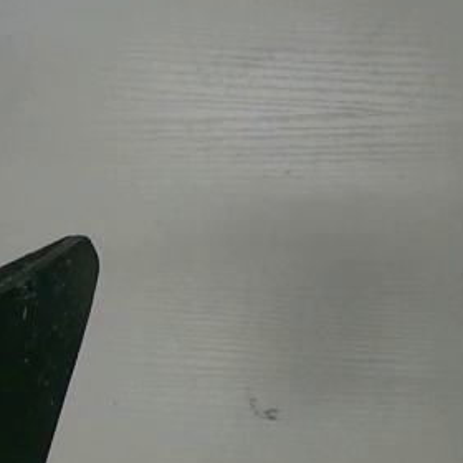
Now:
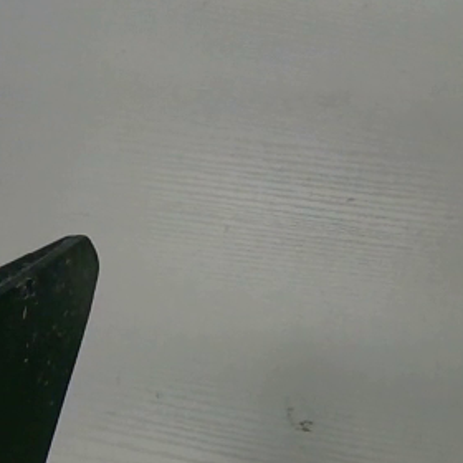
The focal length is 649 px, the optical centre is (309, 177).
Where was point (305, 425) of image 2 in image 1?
[270, 414]
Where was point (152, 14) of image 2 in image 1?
out of view
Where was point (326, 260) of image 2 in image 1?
[270, 242]
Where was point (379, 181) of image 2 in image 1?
[317, 147]
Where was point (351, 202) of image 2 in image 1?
[289, 175]
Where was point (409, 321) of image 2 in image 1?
[367, 296]
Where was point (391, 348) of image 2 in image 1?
[350, 326]
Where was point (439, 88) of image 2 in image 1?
[373, 29]
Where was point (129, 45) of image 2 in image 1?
[14, 28]
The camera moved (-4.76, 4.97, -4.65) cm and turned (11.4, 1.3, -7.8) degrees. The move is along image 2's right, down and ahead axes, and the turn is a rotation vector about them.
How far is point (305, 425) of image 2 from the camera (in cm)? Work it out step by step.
Same point in image 1: (270, 414)
Lens distortion: small
Corrected for the turn = (270, 414) rotated by (-11.4, -1.3, 7.8) degrees = (206, 565)
Disparity in y = 565 - 425 = 140 px
Pixels from centre = 565 - 177 = 388 px
Depth = (focal length × move down - pixels from centre × move ahead) / disparity = (649 × 4.97 - 388 × (-4.65)) / 140 = (3225.53 - (-1804.2)) / 140 = 5029.73 / 140 = 35.9 cm
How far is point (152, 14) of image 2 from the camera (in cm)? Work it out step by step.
Same point in image 1: out of view, so can't triangulate
Estimated depth ≈ 40.2 cm
